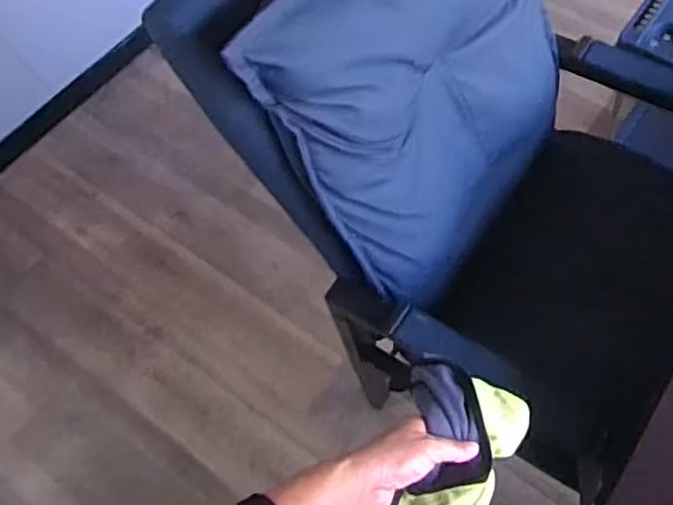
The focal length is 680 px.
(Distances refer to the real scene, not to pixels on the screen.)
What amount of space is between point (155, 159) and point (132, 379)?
1.951 ft

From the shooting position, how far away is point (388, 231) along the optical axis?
84.1 centimetres

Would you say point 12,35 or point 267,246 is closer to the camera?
point 267,246

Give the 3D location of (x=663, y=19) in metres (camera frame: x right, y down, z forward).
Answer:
(0.635, -0.455, 1.211)

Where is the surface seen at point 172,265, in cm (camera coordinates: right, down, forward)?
(-39.1, 2.8, 180.2)

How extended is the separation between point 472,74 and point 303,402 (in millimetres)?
907

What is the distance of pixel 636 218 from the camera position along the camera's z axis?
117.8 cm

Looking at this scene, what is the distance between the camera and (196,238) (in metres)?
1.823

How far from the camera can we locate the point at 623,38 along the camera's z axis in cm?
120.8

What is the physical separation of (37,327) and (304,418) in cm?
68.8

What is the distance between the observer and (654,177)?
1.141 m

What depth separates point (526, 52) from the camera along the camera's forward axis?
0.927 metres

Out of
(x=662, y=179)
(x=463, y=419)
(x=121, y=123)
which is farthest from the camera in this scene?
(x=121, y=123)

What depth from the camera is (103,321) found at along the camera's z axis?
1764 mm

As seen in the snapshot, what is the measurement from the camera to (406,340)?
81.7 cm

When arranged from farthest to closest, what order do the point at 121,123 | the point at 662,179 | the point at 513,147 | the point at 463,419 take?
the point at 121,123 > the point at 662,179 > the point at 513,147 > the point at 463,419

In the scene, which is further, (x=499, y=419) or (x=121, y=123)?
(x=121, y=123)

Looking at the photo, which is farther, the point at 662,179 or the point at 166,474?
the point at 166,474

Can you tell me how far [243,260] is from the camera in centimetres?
177.3

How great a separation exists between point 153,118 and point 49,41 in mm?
373

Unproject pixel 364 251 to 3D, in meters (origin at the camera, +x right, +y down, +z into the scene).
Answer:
(0.036, -0.002, 0.835)

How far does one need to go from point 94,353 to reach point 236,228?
42.6 centimetres

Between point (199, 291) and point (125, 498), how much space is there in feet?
1.555
